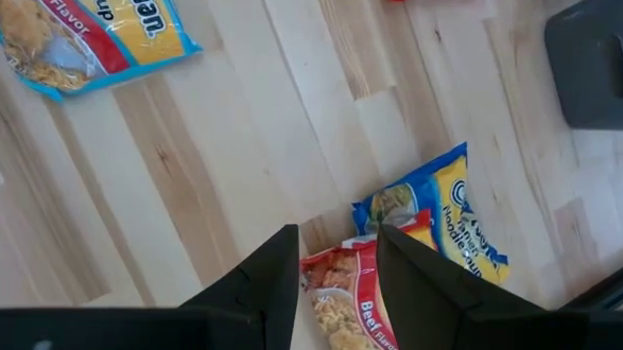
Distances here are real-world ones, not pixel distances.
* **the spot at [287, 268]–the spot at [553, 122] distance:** 0.399 metres
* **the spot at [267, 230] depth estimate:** 0.280 metres
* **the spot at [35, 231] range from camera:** 0.231 metres
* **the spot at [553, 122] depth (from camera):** 0.368 metres
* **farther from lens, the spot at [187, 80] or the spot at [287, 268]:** the spot at [187, 80]
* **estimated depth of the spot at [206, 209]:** 0.265 metres
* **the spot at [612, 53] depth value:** 0.303 metres
